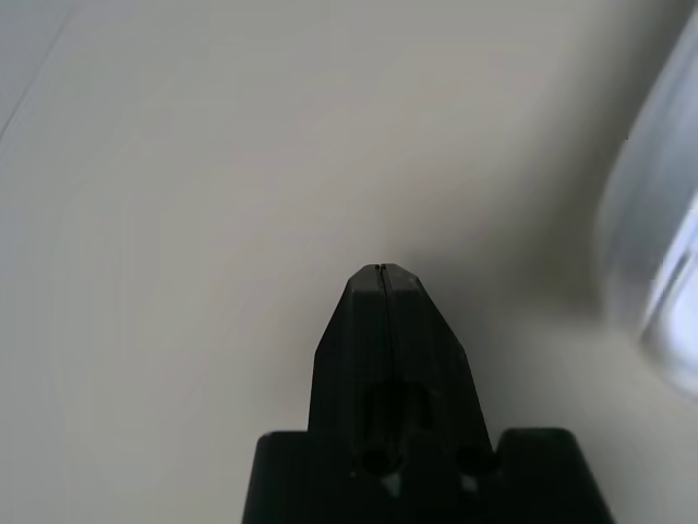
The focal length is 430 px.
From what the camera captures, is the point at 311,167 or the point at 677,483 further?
the point at 311,167

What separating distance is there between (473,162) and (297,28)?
0.397 ft

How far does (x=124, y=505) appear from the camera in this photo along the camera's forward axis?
0.615ft

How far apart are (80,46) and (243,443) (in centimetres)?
29.4

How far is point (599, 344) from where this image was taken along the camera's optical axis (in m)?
0.13

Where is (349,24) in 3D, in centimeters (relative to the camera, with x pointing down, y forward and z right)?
(-11.4, 20.3, -0.1)

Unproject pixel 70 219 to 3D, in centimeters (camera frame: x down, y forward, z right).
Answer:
(-2.6, 25.3, -16.6)

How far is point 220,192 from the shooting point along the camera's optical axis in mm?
210

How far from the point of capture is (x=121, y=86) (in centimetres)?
26.5

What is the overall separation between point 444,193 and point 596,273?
0.193ft

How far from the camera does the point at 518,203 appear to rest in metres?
0.15

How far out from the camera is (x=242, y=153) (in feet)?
0.69

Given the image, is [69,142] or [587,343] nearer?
[587,343]

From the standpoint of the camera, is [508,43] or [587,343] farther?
[508,43]

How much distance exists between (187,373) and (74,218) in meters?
0.13

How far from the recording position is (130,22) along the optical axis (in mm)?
278

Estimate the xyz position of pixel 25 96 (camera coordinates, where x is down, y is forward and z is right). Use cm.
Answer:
(-12.2, 30.9, -23.6)

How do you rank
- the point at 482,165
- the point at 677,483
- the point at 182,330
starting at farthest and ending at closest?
the point at 182,330
the point at 482,165
the point at 677,483

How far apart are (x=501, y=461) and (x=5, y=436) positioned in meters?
0.27

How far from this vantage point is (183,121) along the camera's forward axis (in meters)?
0.23

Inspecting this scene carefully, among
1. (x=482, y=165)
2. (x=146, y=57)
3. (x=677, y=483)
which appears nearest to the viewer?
(x=677, y=483)

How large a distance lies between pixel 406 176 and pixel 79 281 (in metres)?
0.19

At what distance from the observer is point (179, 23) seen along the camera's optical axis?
257 millimetres
